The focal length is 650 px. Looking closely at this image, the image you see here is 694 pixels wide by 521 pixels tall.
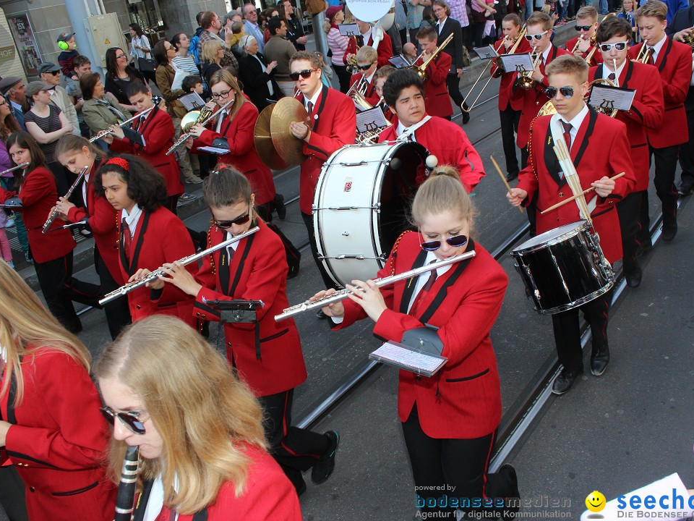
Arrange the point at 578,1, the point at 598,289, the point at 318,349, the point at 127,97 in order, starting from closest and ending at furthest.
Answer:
the point at 598,289 < the point at 318,349 < the point at 127,97 < the point at 578,1

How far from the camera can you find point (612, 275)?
392 centimetres

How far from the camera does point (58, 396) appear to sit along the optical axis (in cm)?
250

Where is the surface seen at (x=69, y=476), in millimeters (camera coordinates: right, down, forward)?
(-1106, 861, 2614)

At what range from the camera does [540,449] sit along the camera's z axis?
3.89 metres

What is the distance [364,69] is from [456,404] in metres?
6.33

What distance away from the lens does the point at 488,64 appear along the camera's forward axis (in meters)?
15.5

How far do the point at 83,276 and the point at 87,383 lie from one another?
5467mm

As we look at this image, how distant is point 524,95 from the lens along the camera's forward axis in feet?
24.2

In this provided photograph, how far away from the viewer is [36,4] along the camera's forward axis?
13.0 meters

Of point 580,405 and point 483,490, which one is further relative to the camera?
point 580,405

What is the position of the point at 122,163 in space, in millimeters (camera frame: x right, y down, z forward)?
(-1518, -653, 4422)

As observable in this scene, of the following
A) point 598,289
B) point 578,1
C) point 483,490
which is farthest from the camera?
point 578,1

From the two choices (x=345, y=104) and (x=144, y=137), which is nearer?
(x=345, y=104)

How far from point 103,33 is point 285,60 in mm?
2906

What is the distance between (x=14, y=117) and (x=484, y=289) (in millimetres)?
6758

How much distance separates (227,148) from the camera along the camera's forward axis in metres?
6.39

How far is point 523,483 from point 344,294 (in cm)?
168

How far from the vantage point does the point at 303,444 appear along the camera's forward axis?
363 cm

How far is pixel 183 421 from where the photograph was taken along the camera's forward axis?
6.17 feet

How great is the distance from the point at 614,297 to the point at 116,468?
14.6 ft

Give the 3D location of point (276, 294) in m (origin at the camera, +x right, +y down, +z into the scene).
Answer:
(-0.39, 0.19, 3.57)

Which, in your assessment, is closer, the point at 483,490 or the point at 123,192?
the point at 483,490
